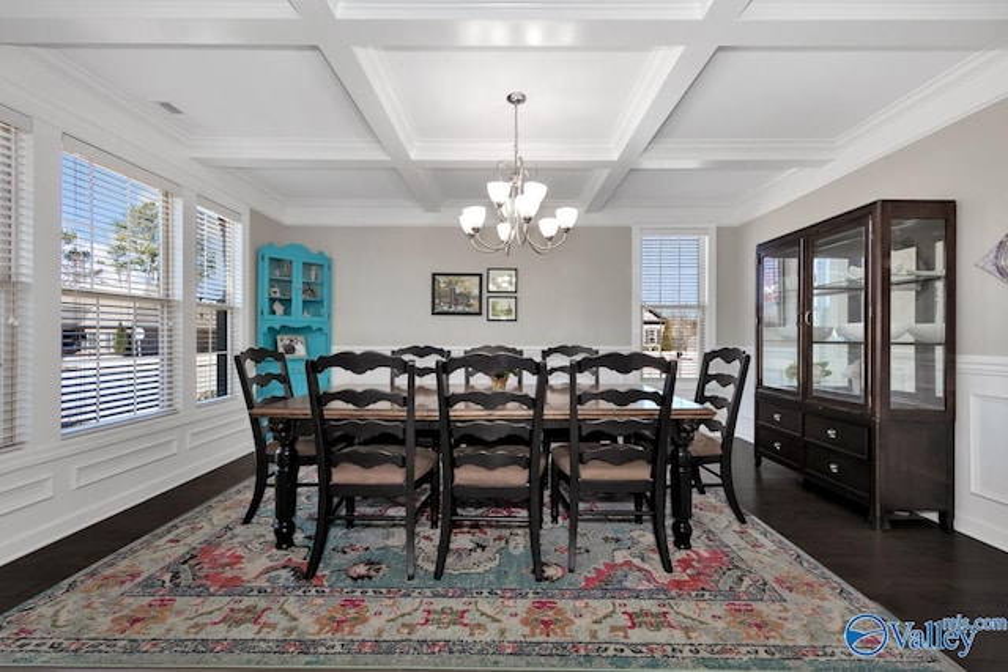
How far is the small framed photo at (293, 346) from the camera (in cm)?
507.4
